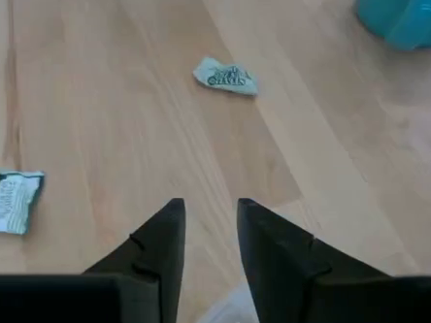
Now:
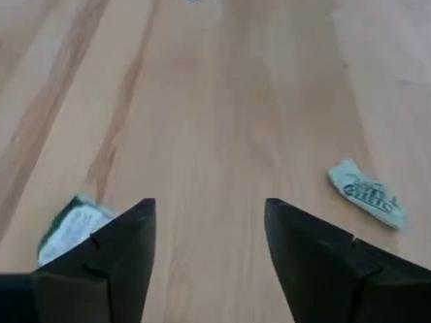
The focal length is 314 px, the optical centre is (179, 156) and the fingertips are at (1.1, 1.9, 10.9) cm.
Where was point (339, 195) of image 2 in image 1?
[205, 87]
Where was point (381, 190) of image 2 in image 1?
[236, 70]
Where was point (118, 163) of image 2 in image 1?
[25, 137]
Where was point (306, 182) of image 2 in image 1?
[178, 88]
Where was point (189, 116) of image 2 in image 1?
[70, 78]
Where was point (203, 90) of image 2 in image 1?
[76, 51]
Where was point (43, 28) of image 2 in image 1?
out of view
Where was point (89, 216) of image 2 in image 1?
[14, 183]
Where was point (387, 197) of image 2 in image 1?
[240, 73]
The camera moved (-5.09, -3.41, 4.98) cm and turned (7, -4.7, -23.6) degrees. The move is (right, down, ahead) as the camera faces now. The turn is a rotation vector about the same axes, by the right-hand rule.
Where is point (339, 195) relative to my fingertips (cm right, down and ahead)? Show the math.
In image 1: (205, 87)
Lens distortion: small
With the camera's turn undone = (205, 87) rotated by (-7, 4.7, 23.6) degrees = (248, 146)
Parallax in x = 248 - 339 = -91 px
Pixels from centre = 248 - 179 = 69 px
Depth = (focal length * move right - pixels from centre * move ahead) / parallax = (314 * (-5.09) - 69 * 4.98) / (-91) = (-1598.26 - 343.62) / (-91) = -1941.88 / (-91) = 21.3 cm
Right of the camera = (x - centre x) * depth / focal length = (339 - 179) * 21.3 / 314 = 10.9 cm
Down from the camera = (y - centre y) * depth / focal length = (195 - 156) * 21.3 / 314 = 2.6 cm
Offset = (right, down, depth) - fingertips = (10.9, 2.6, 21.3) - (1.1, 1.9, 10.9) = (9.8, 0.7, 10.4) cm
Between the fingers? no
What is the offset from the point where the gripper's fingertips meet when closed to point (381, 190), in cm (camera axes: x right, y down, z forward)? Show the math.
In image 1: (236, 70)
Lens distortion: small
With the camera's turn undone = (236, 70) rotated by (-7, 4.7, 23.6) degrees = (283, 143)
Parallax in x = 283 - 381 = -98 px
Pixels from centre = 283 - 179 = 104 px
Depth = (focal length * move right - pixels from centre * move ahead) / parallax = (314 * (-5.09) - 104 * 4.98) / (-98) = (-1598.26 - 517.92) / (-98) = -2116.18 / (-98) = 21.6 cm
Right of the camera: about 14.1 cm
Down from the camera: about 2.4 cm
Offset = (right, down, depth) - fingertips = (14.1, 2.4, 21.6) - (1.1, 1.9, 10.9) = (13.0, 0.5, 10.7) cm
Between the fingers? no
